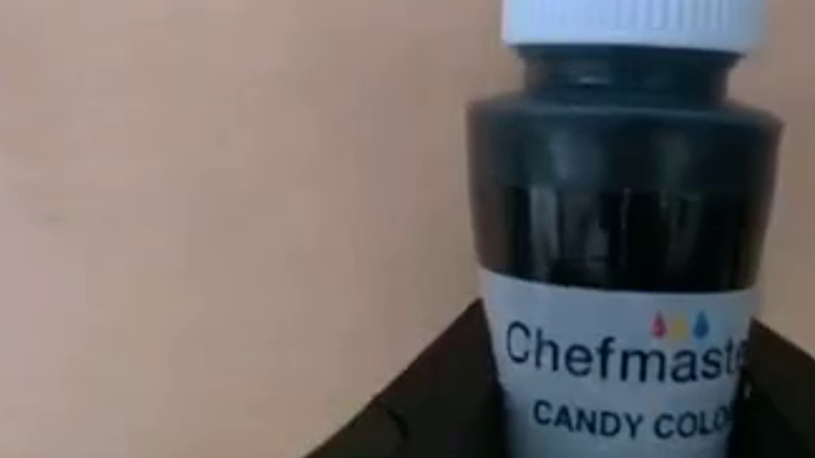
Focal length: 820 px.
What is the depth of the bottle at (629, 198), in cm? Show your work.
True size ≈ 2.9 cm
Edge pixels: (471, 198), (768, 198)
Apparent size = 768 - 471 = 297 px
Distance = focal length × true size / apparent size = 820 × 2.9 / 297 = 8.0 cm
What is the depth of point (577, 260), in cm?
7.6
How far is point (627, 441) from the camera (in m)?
0.08
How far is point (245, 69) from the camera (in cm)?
10.5
